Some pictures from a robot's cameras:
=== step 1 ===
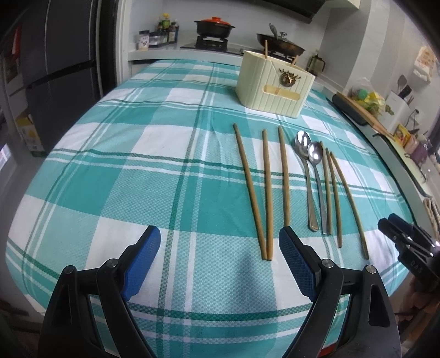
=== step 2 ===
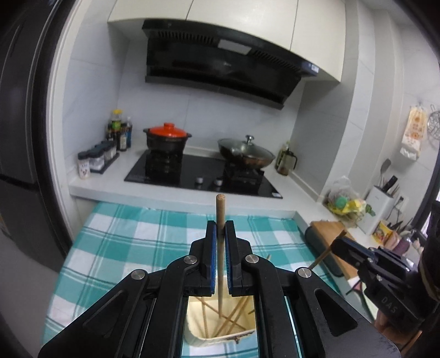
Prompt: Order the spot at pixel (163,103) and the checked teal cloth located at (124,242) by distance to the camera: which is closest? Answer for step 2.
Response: The checked teal cloth located at (124,242).

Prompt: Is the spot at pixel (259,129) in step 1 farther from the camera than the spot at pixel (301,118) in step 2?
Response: No.

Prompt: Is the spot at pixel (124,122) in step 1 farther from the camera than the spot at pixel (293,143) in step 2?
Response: No.

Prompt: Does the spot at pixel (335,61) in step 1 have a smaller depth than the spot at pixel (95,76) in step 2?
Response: No.

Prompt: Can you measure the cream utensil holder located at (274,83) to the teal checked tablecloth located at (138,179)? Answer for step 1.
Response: 31.4 centimeters.

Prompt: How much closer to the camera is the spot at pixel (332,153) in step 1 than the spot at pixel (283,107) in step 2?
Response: 65.8 centimeters.

